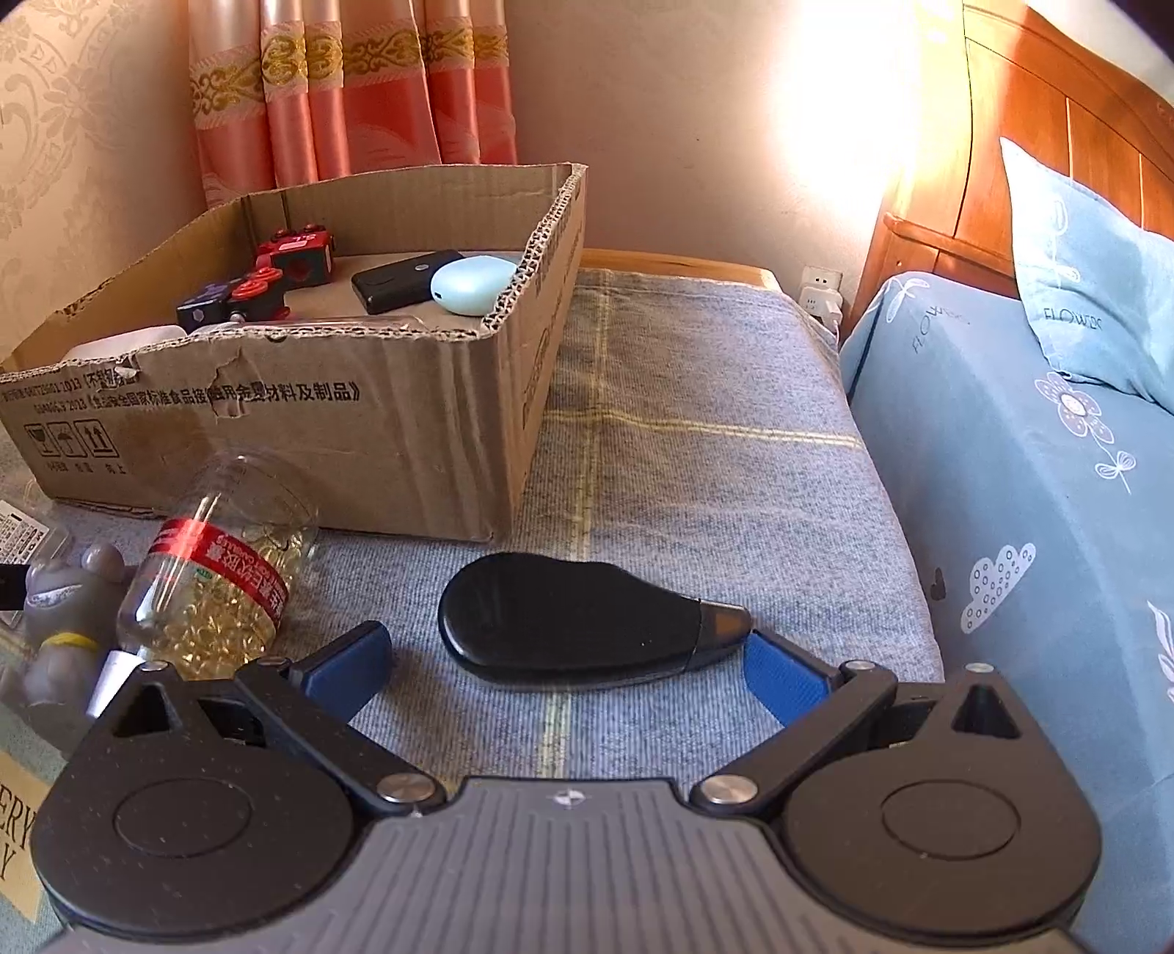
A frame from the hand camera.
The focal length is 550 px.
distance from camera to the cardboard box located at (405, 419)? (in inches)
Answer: 5.3 in
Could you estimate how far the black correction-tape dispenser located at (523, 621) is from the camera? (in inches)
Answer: 5.2 in
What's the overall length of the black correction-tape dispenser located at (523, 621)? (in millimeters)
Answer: 79 mm
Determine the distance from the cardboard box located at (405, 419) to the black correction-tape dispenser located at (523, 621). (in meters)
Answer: 0.059 m
